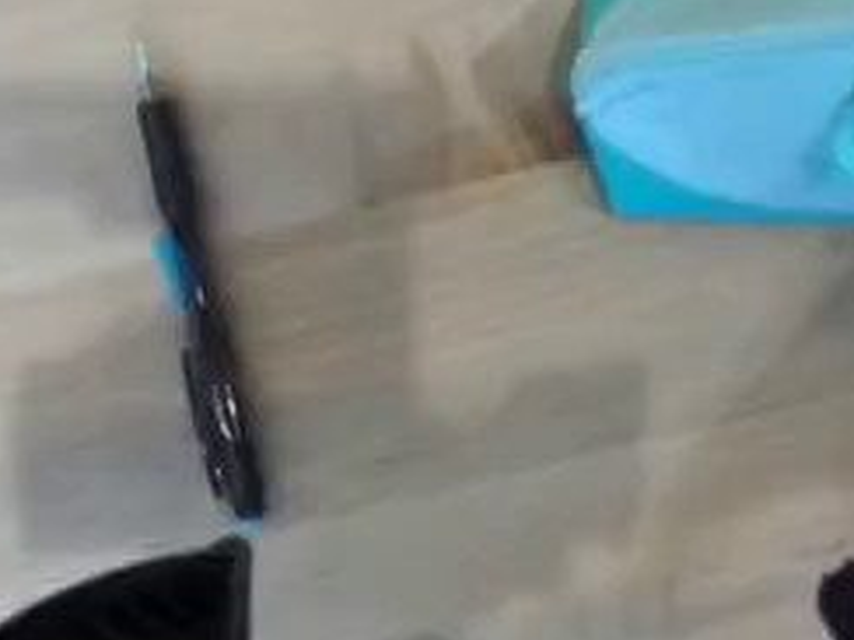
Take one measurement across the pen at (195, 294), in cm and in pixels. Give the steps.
Actual span ~ 14.9 cm
Edges: (141, 46), (246, 524)
Span in pixels = sqrt((246 - 141)**2 + (524 - 46)**2) = 489 px
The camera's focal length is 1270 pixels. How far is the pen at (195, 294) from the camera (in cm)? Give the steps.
Distance from the camera = focal length * actual span / span in pixels = 1270 * 14.9 / 489 = 38.7 cm
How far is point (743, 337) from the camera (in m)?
0.409
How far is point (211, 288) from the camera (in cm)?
39.3
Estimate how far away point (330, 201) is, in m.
0.395
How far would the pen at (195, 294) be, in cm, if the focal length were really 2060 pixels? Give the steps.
Distance from the camera = focal length * actual span / span in pixels = 2060 * 14.9 / 489 = 62.8 cm
